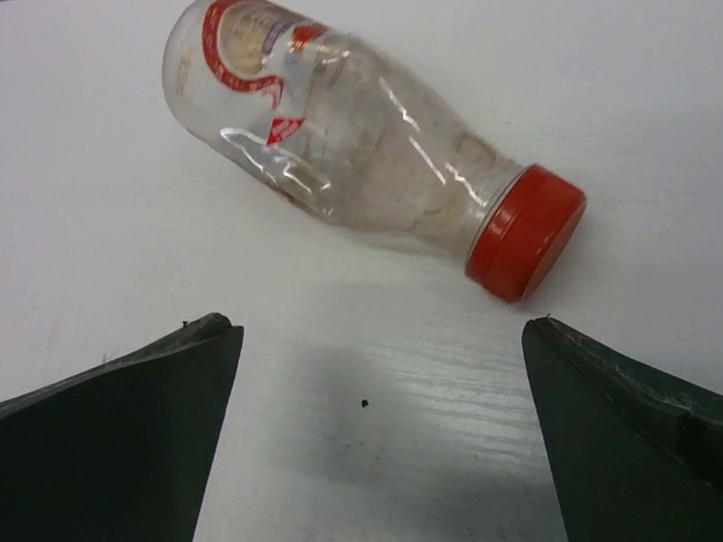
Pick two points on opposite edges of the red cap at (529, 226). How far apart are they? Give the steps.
Actual size ≈ 3.8 cm
Opposite edges: (490, 290), (560, 178)
Apparent size = √((560 − 490)² + (290 − 178)²) = 132 px
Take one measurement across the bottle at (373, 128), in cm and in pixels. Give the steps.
Actual size ≈ 5.4 cm
Opposite edges: (317, 217), (409, 73)
Apparent size = √((409 − 317)² + (217 − 73)²) = 171 px
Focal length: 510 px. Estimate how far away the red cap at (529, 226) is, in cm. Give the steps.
Depth = focal length × actual size ÷ apparent size = 510 × 3.8 ÷ 132 = 14.7 cm
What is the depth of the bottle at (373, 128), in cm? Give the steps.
Depth = focal length × actual size ÷ apparent size = 510 × 5.4 ÷ 171 = 16.1 cm
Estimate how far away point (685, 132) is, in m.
0.16
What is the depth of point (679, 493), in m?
0.07
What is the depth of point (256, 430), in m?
0.18
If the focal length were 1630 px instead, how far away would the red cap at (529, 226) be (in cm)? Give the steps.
Depth = focal length × actual size ÷ apparent size = 1630 × 3.8 ÷ 132 = 46.9 cm
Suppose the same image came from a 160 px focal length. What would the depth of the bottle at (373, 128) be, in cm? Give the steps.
Depth = focal length × actual size ÷ apparent size = 160 × 5.4 ÷ 171 = 5.1 cm
